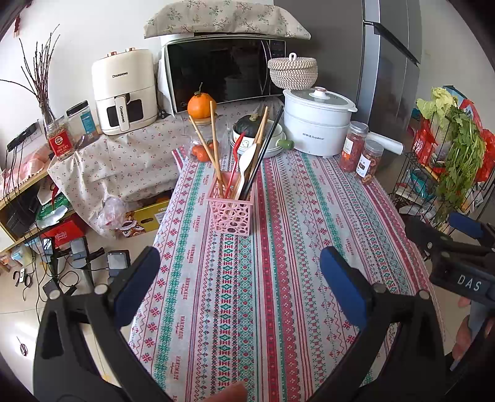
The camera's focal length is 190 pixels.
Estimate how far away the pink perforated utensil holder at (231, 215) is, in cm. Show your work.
True size ≈ 7.3 cm
Edges: (208, 203), (252, 208)
Size in the image = √((252 − 208)² + (208 − 203)²) = 44 px
Depth = focal length × true size ÷ size in the image = 190 × 7.3 ÷ 44 = 31.5 cm
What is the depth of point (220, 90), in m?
0.584
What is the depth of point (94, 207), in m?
0.614
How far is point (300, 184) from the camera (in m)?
0.464
